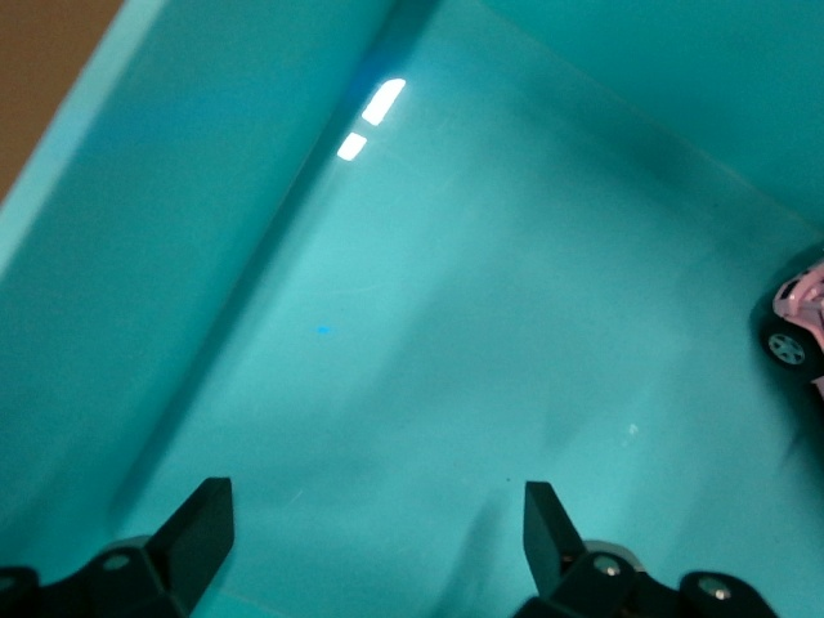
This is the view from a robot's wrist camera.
[request] Estimate the distance from the fingertips to the bin at 425,309. Use centimetres.
[reply] 6.4
[request] how far should the hand go to the side and up or down to be in front of the pink jeep toy at 801,319
Use centimetres. Positive means left and down.
[reply] -15.1, -5.4
[request] Along the gripper's pointing direction, how far is the fingertip plane from the pink jeep toy at 801,319 (centimetres)?
[reply] 2.0
